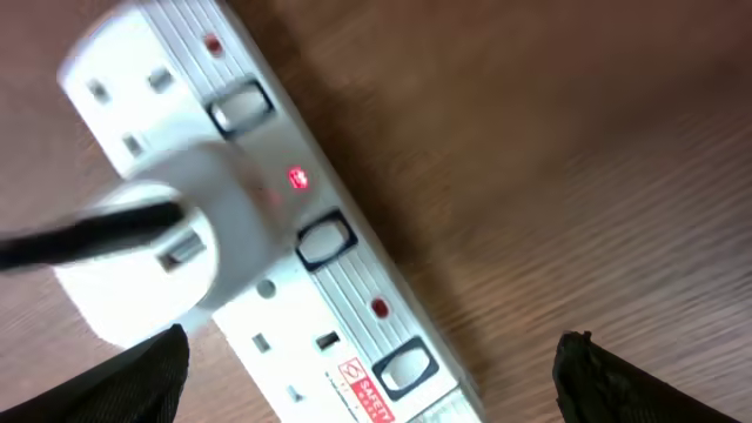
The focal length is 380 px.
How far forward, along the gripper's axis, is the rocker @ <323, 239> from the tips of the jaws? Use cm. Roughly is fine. 4 centimeters
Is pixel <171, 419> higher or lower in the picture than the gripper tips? lower
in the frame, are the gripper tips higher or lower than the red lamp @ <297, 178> lower
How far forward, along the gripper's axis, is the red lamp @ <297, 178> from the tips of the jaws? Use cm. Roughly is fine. 5 centimeters
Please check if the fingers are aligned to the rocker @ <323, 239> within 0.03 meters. yes
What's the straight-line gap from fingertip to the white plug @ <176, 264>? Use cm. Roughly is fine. 6 centimeters
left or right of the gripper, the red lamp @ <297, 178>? left
